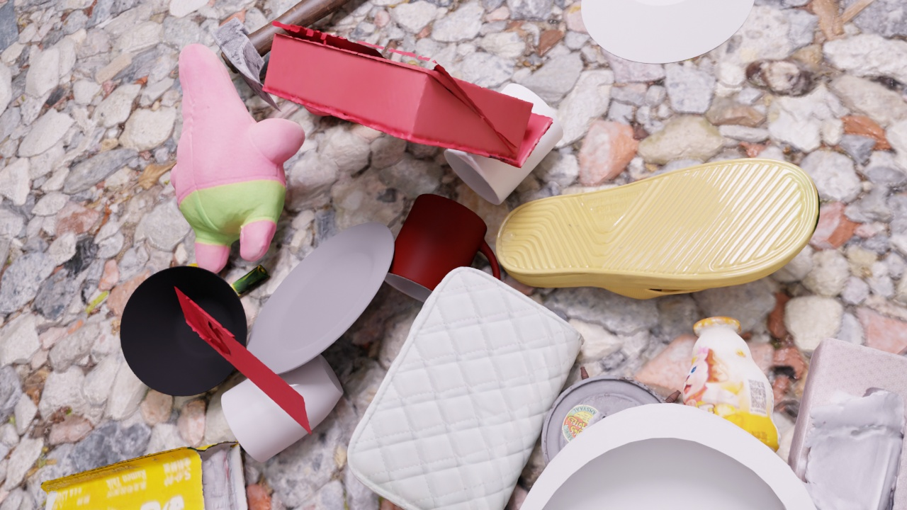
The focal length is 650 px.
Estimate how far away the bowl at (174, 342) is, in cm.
64.4
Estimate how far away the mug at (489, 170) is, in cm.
63.9
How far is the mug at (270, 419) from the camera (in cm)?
60.0
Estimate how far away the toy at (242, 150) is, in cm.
68.0
